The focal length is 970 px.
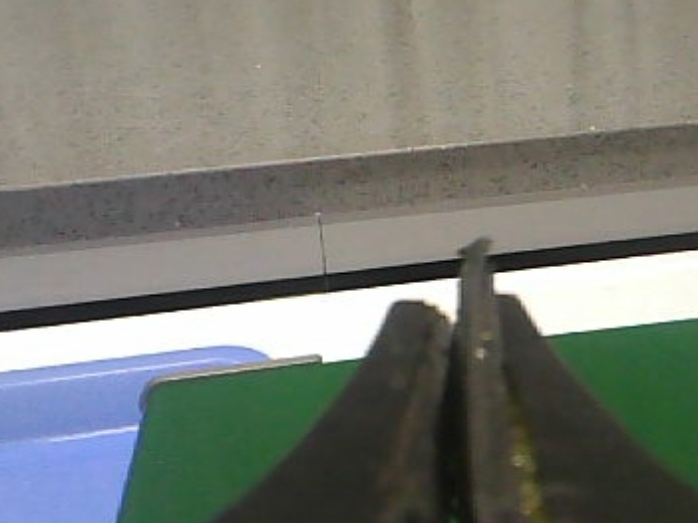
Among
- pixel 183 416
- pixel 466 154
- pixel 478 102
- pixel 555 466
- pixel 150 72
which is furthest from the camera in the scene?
pixel 150 72

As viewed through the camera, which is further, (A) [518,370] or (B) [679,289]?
(B) [679,289]

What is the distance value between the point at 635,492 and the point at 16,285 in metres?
0.603

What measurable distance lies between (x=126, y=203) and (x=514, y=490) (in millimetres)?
548

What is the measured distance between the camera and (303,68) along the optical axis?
0.752 m

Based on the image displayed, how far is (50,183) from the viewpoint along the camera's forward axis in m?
0.594

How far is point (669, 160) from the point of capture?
23.97 inches

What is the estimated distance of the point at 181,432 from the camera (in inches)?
16.77

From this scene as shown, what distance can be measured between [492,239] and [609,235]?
8.0 centimetres

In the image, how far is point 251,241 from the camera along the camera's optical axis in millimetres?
625

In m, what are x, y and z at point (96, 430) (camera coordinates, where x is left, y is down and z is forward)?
(0.127, 0.084, 0.531)

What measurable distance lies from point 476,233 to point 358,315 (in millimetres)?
92

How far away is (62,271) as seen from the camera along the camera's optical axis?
0.628 meters

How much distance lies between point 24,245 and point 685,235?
420mm

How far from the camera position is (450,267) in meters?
0.645

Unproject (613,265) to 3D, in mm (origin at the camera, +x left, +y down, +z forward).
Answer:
(-176, 4, 643)

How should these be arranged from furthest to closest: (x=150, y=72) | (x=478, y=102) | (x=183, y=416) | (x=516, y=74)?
(x=150, y=72)
(x=516, y=74)
(x=478, y=102)
(x=183, y=416)

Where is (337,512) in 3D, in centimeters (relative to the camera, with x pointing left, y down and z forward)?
(0.1, 1.7, 7.1)

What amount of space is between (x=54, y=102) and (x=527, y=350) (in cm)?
67.9

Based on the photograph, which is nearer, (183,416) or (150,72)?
(183,416)

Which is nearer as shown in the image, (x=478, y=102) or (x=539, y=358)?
(x=539, y=358)

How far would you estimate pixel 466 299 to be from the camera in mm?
109

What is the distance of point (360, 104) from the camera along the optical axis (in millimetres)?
672
